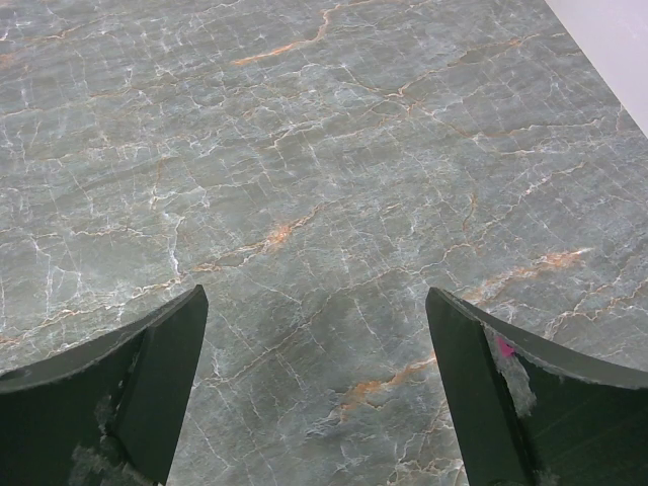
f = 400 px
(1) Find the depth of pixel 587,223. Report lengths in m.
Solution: 0.243
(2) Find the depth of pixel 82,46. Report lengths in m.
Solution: 0.327
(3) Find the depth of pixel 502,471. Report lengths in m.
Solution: 0.091
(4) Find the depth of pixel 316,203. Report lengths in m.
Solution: 0.248
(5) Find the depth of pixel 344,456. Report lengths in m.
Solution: 0.179
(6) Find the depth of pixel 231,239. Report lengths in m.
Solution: 0.235
